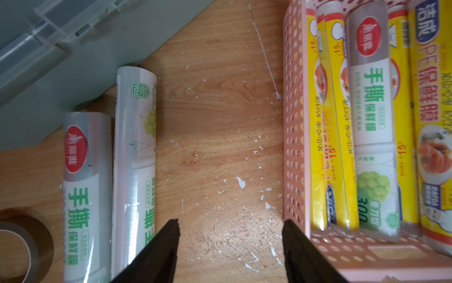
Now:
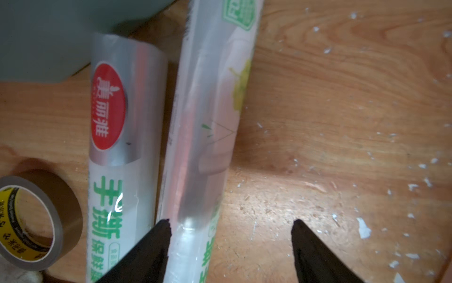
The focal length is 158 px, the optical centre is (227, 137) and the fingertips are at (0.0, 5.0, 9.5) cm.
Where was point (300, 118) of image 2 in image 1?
[192, 132]
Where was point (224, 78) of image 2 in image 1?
[137, 120]
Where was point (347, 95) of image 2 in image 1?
[212, 115]
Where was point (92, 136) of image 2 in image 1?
[66, 166]
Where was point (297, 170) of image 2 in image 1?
[198, 160]
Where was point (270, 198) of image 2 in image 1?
[187, 182]
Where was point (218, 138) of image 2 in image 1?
[140, 149]
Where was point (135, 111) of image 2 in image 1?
[93, 147]
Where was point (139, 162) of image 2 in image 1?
[98, 176]
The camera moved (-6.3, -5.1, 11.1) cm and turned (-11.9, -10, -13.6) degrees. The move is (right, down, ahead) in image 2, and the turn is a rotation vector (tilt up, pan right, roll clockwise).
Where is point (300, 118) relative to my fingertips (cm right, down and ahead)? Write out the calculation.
Same point in image 1: (192, 132)
Lens distortion: small
Corrected for the turn = (192, 132) rotated by (11.9, 10, 13.6) degrees = (225, 94)
Disparity in x = 225 − 300 = -75 px
Pixels from centre = 225 − 227 = -2 px
Depth = (focal length × move right − pixels from centre × move ahead) / disparity = (158 × (-6.3) − (-2) × 11.1) / (-75) = (-995.4 − (-22.2)) / (-75) = -973.2 / (-75) = 13.0 cm
Right of the camera ≈ 6.0 cm
Down from the camera ≈ -1.4 cm
Offset = (right, down, depth) − fingertips = (6.0, -1.4, 13.0) − (0.0, 5.0, 9.5) = (6.0, -6.4, 3.5) cm
Would the fingertips close on that exact spot? no
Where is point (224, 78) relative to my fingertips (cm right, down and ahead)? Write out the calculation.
Same point in image 1: (137, 120)
Lens distortion: small
Corrected for the turn = (137, 120) rotated by (11.9, 10, 13.6) degrees = (177, 71)
Disparity in x = 177 − 224 = -47 px
Pixels from centre = 177 − 227 = -50 px
Depth = (focal length × move right − pixels from centre × move ahead) / disparity = (158 × (-6.3) − (-50) × 11.1) / (-47) = (-995.4 − (-555)) / (-47) = -440.4 / (-47) = 9.4 cm
Right of the camera ≈ -0.2 cm
Down from the camera ≈ -3.3 cm
Offset = (right, down, depth) − fingertips = (-0.2, -3.3, 9.4) − (0.0, 5.0, 9.5) = (-0.2, -8.3, -0.1) cm
Would the fingertips close on that exact spot? no
